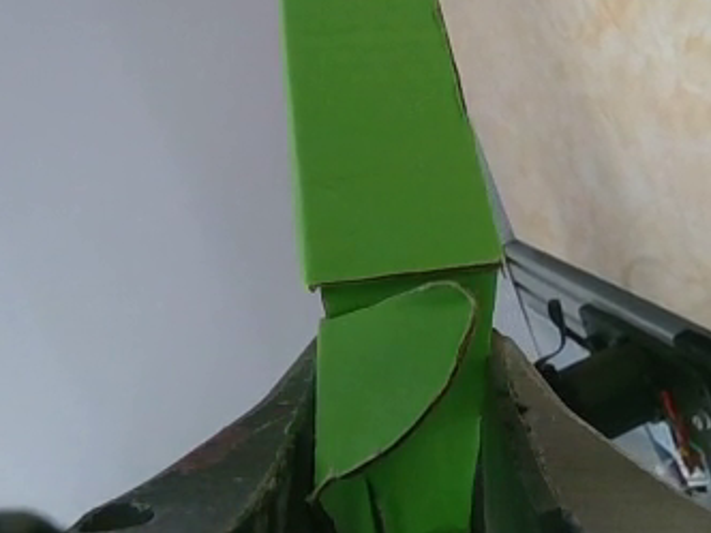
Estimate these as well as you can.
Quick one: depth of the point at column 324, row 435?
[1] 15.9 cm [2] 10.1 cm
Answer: [2] 10.1 cm
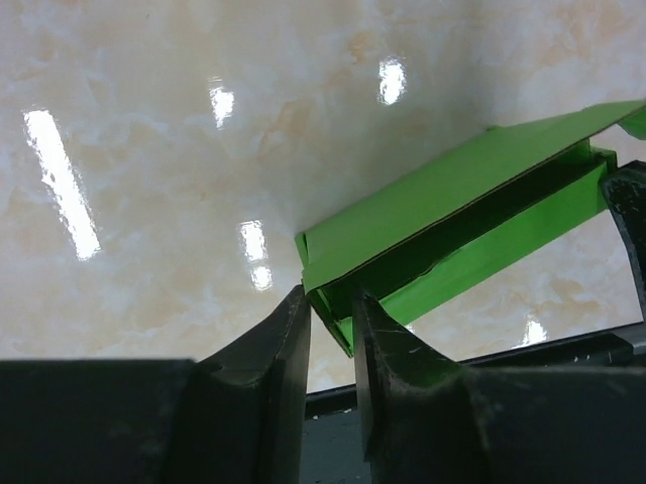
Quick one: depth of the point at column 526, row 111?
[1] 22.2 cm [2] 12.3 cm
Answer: [1] 22.2 cm
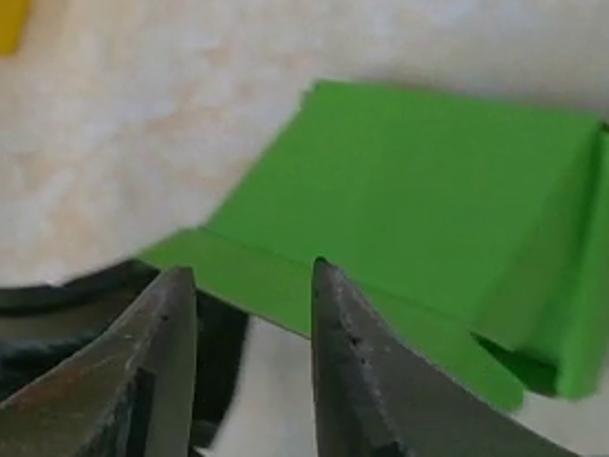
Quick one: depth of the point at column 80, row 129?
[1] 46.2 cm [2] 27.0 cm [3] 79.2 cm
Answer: [1] 46.2 cm
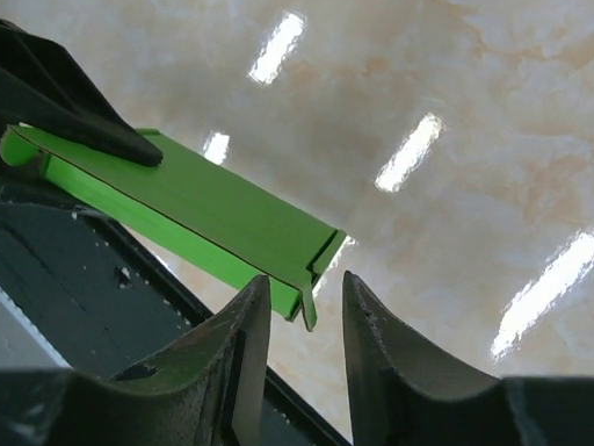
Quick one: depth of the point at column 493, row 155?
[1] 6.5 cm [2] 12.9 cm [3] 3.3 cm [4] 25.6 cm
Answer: [4] 25.6 cm
